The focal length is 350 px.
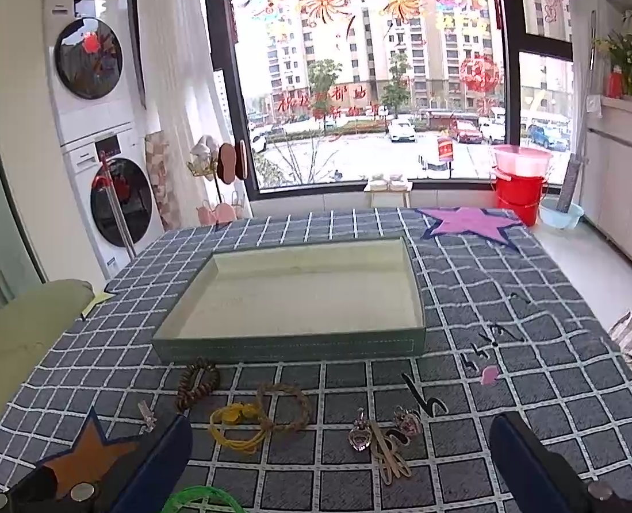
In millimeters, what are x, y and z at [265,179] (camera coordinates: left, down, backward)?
(345, -536, -2392)

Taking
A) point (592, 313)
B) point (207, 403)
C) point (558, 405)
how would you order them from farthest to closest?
1. point (592, 313)
2. point (207, 403)
3. point (558, 405)

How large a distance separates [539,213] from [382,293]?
197.2 centimetres

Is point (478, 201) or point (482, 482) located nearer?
point (482, 482)

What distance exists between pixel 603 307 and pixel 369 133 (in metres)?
1.657

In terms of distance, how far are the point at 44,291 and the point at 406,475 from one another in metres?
0.960

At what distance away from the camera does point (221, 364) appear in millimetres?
348

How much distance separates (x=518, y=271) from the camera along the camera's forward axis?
431mm

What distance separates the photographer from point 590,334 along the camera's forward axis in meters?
0.286

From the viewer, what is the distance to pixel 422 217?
632mm

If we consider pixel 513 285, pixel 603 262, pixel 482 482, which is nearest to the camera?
pixel 482 482

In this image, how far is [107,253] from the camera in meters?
1.584

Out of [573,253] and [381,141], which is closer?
[573,253]

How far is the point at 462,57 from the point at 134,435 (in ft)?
7.671

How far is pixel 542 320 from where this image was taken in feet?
1.071

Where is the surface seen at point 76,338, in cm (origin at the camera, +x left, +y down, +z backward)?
(36.9, 10.7, -44.1)

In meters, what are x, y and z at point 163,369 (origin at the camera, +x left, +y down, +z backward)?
(0.171, 0.119, -0.351)

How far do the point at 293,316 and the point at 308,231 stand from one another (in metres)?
0.257

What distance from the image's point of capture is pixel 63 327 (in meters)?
0.648

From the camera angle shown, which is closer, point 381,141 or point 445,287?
point 445,287

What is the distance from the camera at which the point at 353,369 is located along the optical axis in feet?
1.038

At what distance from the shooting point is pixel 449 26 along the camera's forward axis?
5.658 feet

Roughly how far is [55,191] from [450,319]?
1.305 meters
